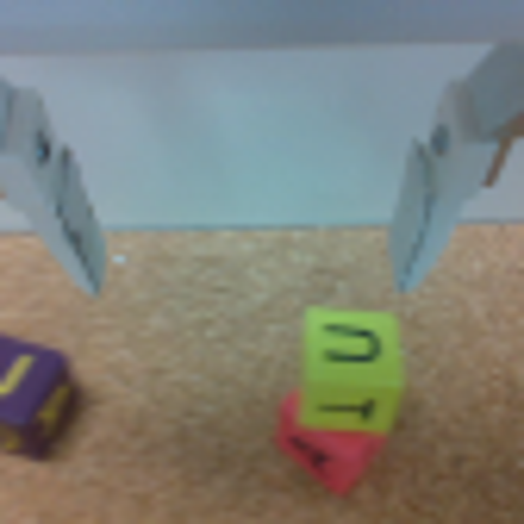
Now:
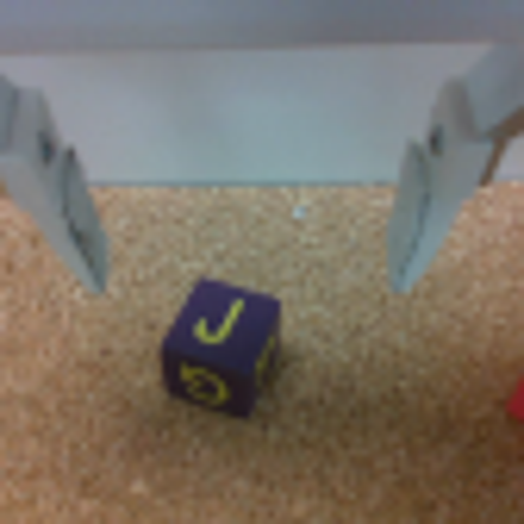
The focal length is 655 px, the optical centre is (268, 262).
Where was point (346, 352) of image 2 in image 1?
[152, 393]
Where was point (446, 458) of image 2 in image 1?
[223, 489]
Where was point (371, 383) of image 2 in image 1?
[170, 422]
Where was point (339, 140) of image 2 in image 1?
[170, 192]
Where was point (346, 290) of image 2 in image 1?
[163, 333]
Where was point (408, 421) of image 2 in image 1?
[197, 456]
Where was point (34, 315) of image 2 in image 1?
out of view
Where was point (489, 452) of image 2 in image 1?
[262, 482]
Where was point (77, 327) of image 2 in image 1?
out of view
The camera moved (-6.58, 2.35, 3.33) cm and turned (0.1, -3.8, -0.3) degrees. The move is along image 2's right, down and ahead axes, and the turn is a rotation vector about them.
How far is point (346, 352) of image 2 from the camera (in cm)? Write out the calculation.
In image 1: (152, 393)
Lens distortion: small
Without the rotation = (152, 393) rotated by (-0.1, 3.8, 0.3) degrees = (196, 392)
Disparity in x = 196 - 346 = -150 px
Pixels from centre = 196 - 268 = -72 px
Depth = (focal length × move right - pixels from centre × move ahead) / disparity = (655 × (-6.58) - (-72) × 3.33) / (-150) = (-4309.9 - (-239.76)) / (-150) = -4070.14 / (-150) = 27.1 cm
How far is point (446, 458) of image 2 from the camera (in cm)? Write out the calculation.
In image 1: (223, 489)
Lens distortion: small
Without the rotation = (223, 489) rotated by (-0.1, 3.8, 0.3) degrees = (265, 490)
Disparity in x = 265 - 446 = -181 px
Pixels from centre = 265 - 268 = -3 px
Depth = (focal length × move right - pixels from centre × move ahead) / disparity = (655 × (-6.58) - (-3) × 3.33) / (-181) = (-4309.9 - (-9.99)) / (-181) = -4299.91 / (-181) = 23.8 cm
